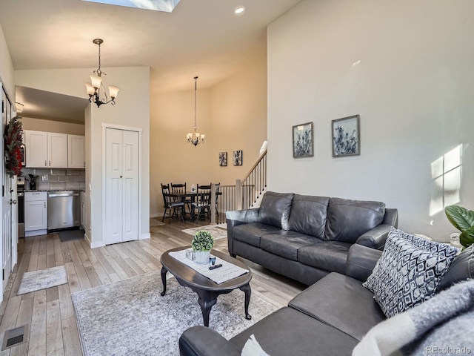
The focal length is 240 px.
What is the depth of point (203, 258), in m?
2.264
